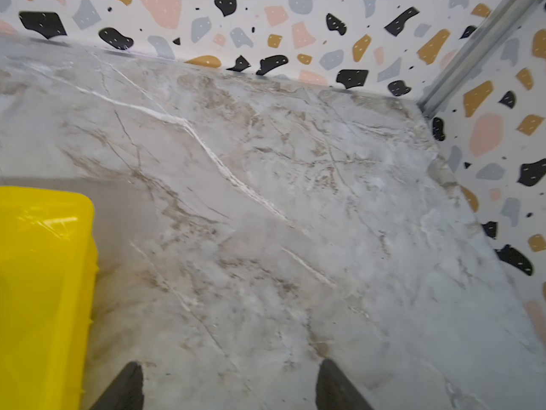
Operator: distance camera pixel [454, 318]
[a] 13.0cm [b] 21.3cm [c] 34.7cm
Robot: c
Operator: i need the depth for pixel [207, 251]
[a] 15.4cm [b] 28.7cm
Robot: b
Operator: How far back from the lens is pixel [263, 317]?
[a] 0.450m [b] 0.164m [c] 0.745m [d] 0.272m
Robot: d
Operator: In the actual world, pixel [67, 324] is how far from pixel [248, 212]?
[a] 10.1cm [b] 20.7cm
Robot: b
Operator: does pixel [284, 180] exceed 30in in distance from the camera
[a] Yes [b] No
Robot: b
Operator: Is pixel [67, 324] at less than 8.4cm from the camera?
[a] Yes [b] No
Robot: b
